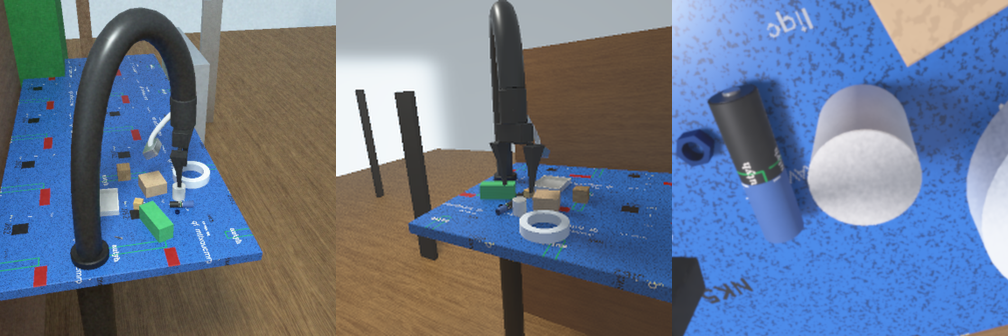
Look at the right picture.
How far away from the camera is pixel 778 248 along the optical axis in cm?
19.1

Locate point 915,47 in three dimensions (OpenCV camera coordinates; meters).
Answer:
(0.020, -0.032, 0.101)

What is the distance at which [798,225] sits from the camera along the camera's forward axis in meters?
0.165

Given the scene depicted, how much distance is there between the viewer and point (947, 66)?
141mm

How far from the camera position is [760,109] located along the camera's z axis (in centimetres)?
14.0

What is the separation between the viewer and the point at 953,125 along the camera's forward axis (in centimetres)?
15.3

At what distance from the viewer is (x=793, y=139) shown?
0.159 metres

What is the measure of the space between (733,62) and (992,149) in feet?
0.337

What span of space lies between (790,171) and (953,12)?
96mm

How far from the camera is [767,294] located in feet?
0.684

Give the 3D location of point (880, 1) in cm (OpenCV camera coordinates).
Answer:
(1.0, -4.2, 9.6)

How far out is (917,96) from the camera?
0.147m

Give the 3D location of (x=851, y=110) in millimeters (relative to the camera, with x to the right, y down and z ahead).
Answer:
(4, -19, 125)

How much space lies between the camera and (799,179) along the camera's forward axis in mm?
169
